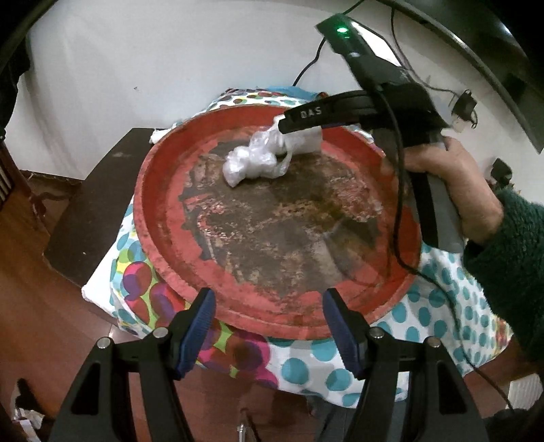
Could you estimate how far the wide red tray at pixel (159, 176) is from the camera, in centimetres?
21.0 centimetres
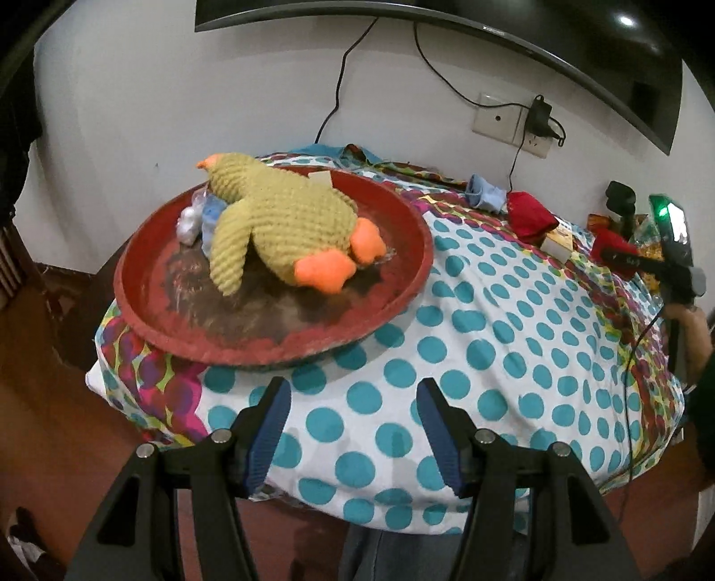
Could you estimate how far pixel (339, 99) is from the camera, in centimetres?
40.6 centimetres
